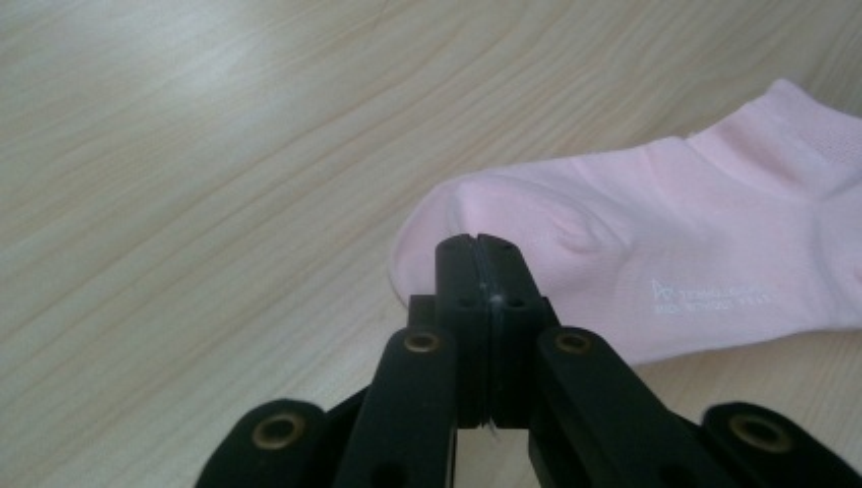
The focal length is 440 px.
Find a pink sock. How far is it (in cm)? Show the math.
Pixel: (686, 238)
Opposite edges: (618, 151), (652, 358)
Size in pixels = sqrt((652 - 618)^2 + (358 - 151)^2) = 210 px
Physical size ≈ 8.3 cm
Distance from the camera = focal length * physical size / size in pixels = 440 * 8.3 / 210 = 17.4 cm
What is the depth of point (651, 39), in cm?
23.7
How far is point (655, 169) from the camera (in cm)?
17.5
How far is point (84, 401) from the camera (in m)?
0.138
